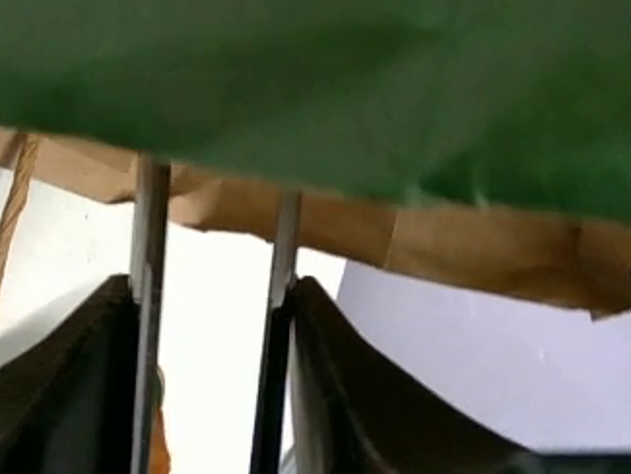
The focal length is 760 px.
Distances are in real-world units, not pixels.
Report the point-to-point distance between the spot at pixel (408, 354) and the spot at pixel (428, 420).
Just about 24.7 in.
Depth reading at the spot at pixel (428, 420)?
Close to 3.4 in.
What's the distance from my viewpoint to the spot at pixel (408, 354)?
Its depth is about 27.7 in.
